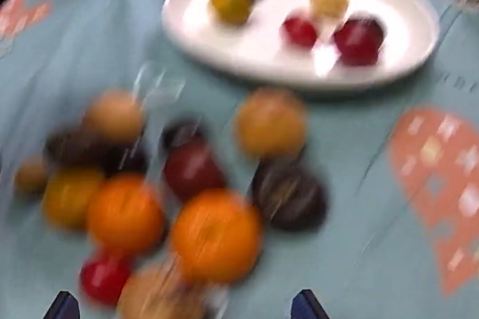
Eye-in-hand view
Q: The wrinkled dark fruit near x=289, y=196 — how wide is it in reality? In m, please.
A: 0.043
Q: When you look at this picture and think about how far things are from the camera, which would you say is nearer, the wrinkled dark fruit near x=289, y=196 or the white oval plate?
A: wrinkled dark fruit
